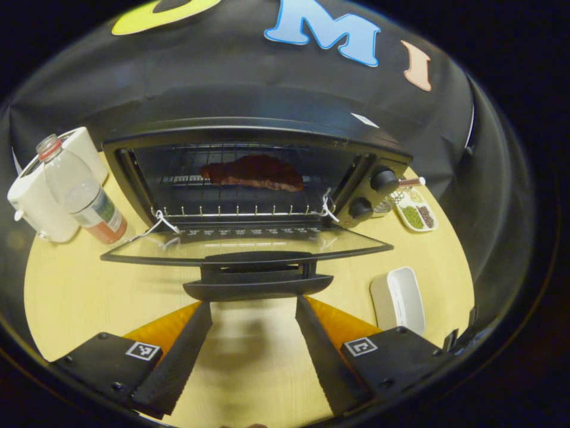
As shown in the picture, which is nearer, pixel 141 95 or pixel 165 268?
pixel 165 268

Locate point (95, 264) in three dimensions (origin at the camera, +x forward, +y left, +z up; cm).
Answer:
(16.7, 28.0, -8.7)

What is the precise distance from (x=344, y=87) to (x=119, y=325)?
79.0cm

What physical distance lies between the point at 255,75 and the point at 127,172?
443 millimetres

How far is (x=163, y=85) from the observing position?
29.8 centimetres

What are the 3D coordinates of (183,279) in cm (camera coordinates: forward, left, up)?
(20.2, 12.6, -9.5)

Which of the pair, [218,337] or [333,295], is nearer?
[218,337]

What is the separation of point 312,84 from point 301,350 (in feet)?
2.146

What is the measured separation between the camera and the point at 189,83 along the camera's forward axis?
32.5 centimetres

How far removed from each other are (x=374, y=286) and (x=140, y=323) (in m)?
0.332

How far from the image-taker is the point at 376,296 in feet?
0.784

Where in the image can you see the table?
[63, 291]

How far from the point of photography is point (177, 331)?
0.074m

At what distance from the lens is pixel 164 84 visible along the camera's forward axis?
0.295 m

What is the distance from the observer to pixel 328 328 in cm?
9.0

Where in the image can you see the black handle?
(256, 287)

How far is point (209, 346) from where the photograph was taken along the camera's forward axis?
156 mm

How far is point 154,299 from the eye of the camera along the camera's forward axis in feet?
0.569

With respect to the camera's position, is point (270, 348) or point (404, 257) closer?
point (270, 348)
